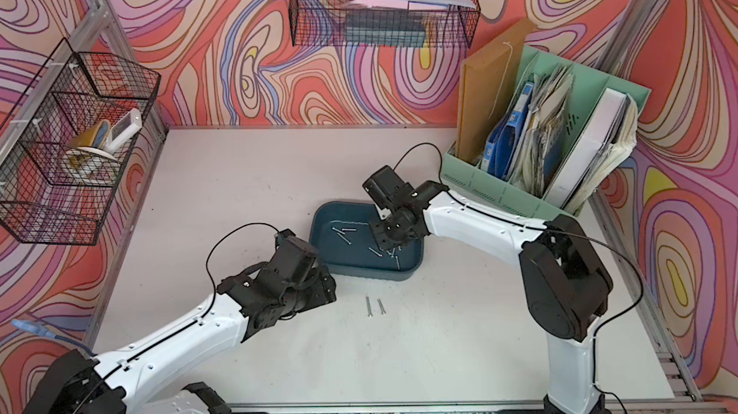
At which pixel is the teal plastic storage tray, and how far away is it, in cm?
(340, 234), 100.4 cm
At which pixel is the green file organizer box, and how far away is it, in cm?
(563, 132), 101.6 cm
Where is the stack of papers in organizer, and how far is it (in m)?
(535, 164), 0.956 m
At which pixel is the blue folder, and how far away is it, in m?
(499, 149), 1.008 m
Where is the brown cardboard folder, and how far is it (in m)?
(489, 82), 0.981 m
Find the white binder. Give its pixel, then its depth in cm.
(590, 145), 85.0 cm
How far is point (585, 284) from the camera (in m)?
0.53
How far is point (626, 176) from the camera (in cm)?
104.9
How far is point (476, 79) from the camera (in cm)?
90.5
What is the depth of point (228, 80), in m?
1.15
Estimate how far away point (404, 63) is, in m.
1.12
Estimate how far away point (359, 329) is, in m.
0.87
